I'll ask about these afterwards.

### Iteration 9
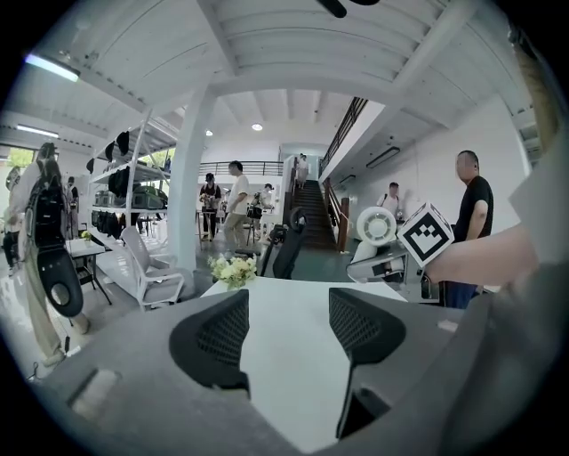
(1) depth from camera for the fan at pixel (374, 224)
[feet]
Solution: 0.7 ft
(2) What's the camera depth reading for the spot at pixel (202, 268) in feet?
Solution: 5.2 ft
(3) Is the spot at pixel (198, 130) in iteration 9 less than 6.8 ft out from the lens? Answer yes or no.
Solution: Yes
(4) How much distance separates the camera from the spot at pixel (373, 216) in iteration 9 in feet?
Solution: 0.7 ft

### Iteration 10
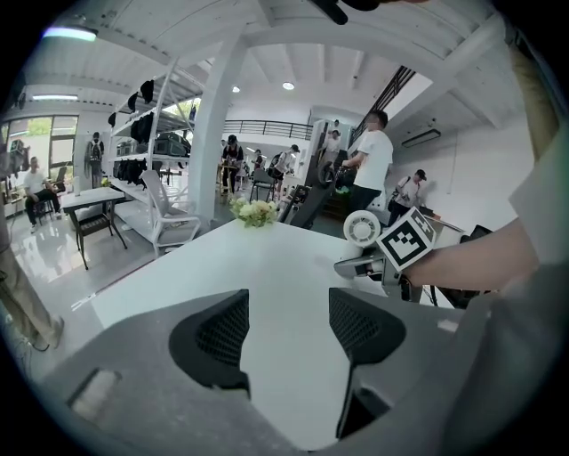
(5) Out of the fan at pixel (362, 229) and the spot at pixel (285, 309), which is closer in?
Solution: The spot at pixel (285, 309)
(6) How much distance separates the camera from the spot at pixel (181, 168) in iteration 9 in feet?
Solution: 3.7 ft
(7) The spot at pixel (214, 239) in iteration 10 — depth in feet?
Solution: 1.2 ft
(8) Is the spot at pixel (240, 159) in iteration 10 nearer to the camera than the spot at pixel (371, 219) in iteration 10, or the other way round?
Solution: The spot at pixel (371, 219) in iteration 10
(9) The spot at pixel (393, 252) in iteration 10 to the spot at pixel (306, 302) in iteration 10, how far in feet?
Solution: 0.6 ft
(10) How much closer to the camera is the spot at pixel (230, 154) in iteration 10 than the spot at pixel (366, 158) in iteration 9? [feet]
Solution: 2.0 ft
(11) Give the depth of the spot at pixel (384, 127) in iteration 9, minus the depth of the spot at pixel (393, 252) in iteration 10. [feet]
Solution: 5.5 ft
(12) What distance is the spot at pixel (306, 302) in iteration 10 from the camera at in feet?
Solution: 0.8 ft
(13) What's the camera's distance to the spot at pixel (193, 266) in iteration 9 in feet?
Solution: 4.7 ft
